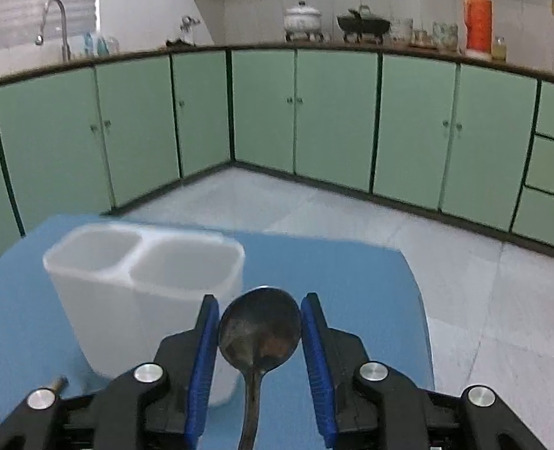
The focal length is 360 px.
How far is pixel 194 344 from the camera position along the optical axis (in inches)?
3.54

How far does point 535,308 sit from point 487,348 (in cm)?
33.3

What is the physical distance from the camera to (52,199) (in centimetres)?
137.6

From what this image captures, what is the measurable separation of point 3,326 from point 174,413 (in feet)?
1.29

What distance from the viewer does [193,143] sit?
2.00 m

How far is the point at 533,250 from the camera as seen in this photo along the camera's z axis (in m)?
1.38

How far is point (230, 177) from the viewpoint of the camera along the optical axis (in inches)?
85.49

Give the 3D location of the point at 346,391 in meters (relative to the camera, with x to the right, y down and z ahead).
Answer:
(0.016, 0.037, 0.075)

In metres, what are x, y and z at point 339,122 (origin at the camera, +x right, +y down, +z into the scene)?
(0.319, -0.512, 1.760)

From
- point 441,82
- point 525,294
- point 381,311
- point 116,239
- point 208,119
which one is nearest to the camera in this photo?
point 116,239

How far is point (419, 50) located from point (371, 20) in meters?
0.40

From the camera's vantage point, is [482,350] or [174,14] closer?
[482,350]

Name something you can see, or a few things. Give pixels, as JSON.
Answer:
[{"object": "white two-compartment holder", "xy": [142, 282]}]

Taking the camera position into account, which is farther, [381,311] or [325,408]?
[381,311]

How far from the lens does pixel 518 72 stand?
3.721 feet

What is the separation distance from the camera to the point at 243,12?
7.893 feet

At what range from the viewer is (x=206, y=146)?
208.4 centimetres

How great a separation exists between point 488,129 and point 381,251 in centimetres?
120.9
